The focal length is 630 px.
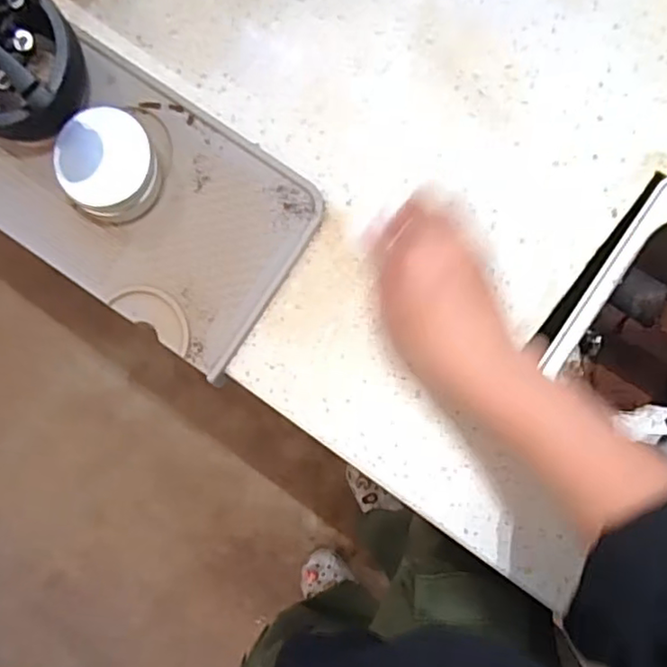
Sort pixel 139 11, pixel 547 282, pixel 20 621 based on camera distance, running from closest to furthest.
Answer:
pixel 547 282 < pixel 139 11 < pixel 20 621

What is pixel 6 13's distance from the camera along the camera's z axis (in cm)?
40.6

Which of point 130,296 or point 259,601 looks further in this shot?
point 259,601

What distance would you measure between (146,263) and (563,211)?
27.6cm

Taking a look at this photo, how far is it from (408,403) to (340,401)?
0.148ft

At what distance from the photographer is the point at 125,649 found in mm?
1138

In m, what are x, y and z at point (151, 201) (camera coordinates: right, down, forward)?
(-0.125, -0.084, 0.444)

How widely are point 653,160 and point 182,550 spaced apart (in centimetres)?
103.7

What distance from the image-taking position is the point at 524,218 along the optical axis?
435mm

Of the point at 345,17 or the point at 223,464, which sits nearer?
the point at 345,17

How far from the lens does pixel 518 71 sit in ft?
1.469

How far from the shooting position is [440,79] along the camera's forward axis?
1.476ft

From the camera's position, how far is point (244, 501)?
46.30 inches

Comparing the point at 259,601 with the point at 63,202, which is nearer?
the point at 63,202

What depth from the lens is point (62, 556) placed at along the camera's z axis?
3.840 feet

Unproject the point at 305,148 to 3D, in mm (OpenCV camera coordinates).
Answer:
(-21, -115, 449)

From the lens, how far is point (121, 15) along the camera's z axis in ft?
1.542

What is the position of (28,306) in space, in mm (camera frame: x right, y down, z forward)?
(-610, -44, 1243)

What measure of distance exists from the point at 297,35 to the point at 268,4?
27 mm

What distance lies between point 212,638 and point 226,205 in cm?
100.3

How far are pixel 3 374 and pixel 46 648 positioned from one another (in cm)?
57.3

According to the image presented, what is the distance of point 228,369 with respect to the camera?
0.431 metres

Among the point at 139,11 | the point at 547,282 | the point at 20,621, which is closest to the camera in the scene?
the point at 547,282
